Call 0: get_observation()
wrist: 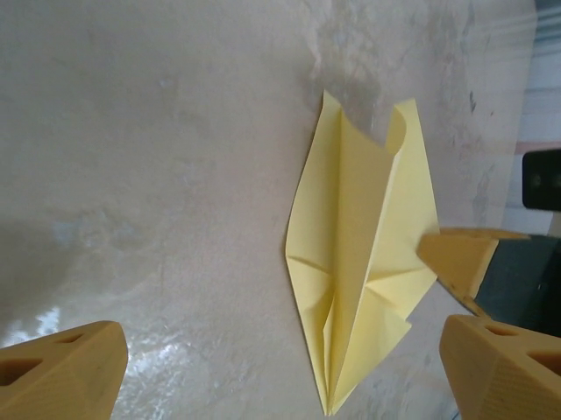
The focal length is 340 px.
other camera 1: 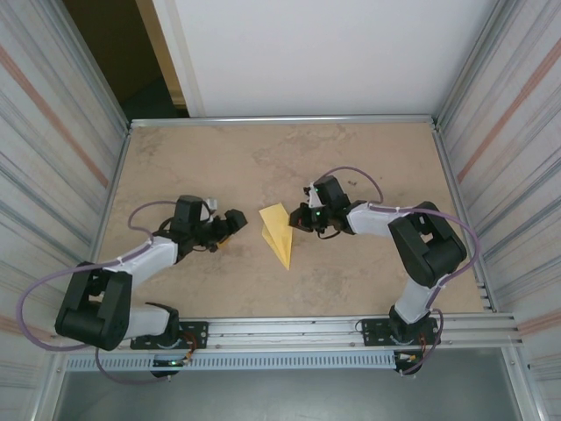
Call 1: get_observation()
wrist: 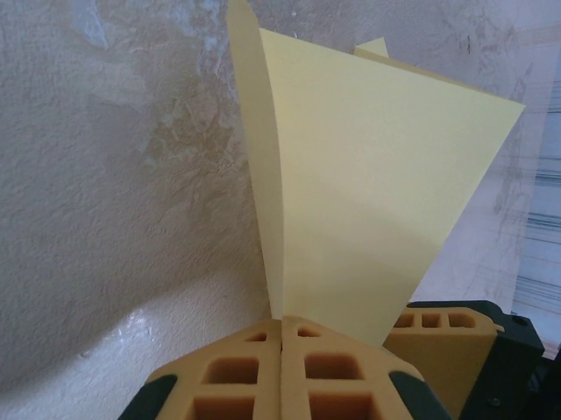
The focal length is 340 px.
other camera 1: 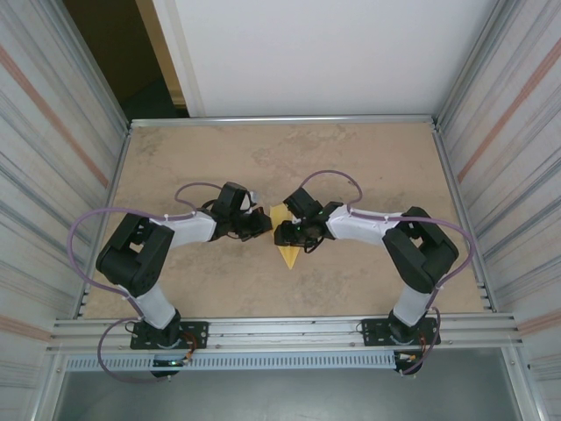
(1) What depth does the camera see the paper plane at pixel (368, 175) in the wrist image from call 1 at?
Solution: Approximately 0.128 m
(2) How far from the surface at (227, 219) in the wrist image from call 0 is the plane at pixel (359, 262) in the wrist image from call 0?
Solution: Approximately 0.075 m
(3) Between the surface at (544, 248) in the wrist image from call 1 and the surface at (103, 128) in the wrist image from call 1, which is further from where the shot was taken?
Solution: The surface at (544, 248) in the wrist image from call 1
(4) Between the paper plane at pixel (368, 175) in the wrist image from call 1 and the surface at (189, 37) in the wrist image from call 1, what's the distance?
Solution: Approximately 0.076 m
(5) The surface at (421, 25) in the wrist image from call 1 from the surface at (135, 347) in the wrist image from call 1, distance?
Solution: Approximately 0.208 m
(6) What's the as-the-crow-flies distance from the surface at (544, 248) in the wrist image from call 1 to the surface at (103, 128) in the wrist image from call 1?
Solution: Approximately 0.690 m
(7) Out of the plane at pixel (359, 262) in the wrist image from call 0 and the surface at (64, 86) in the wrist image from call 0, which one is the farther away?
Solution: The plane at pixel (359, 262) in the wrist image from call 0
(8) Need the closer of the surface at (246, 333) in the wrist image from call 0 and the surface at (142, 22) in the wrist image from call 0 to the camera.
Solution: The surface at (142, 22) in the wrist image from call 0
